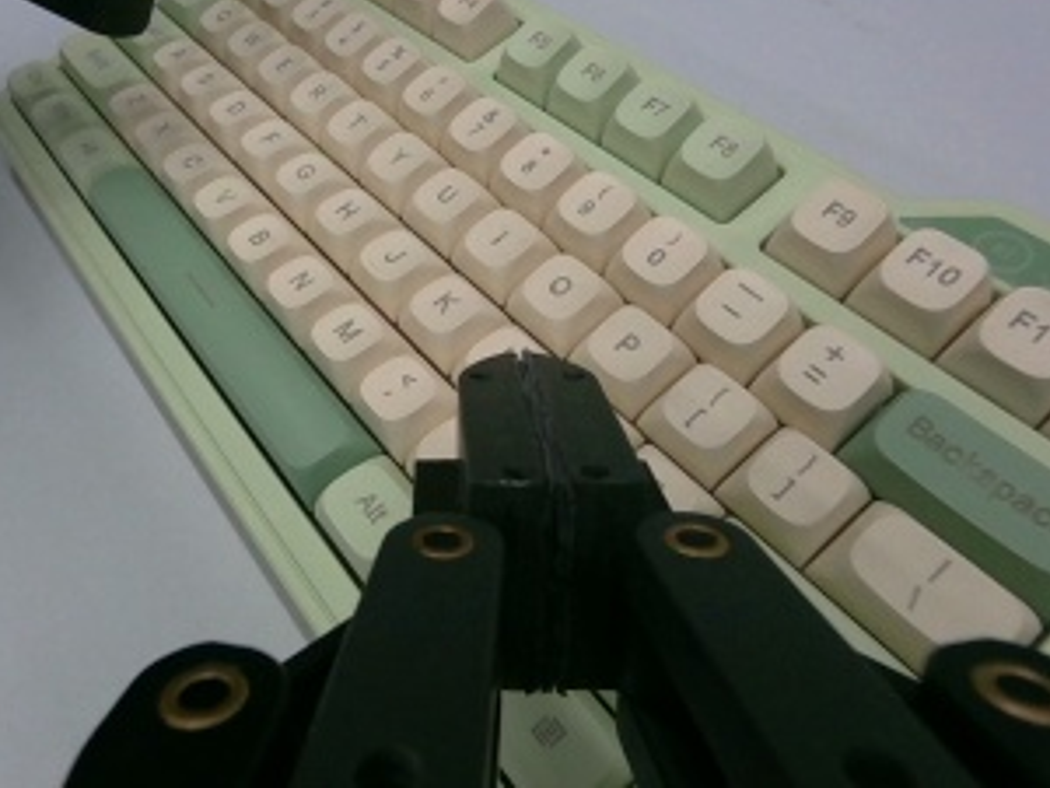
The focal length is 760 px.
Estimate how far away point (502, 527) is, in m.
0.076
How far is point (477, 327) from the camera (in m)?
0.152
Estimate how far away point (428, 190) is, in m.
0.175
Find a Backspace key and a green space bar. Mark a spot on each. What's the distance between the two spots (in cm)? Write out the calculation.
Backspace key: at (981, 474), depth ~ 11.6 cm
Green space bar: at (194, 292), depth ~ 17.3 cm
Difference in the image plane ~ 14.4 cm
Depth difference = 17.3 - 11.6 = 5.7 cm
Distance = sqrt(difference in the image plane**2 + depth difference**2) = sqrt(14.4**2 + 5.7**2) = 15.5 cm
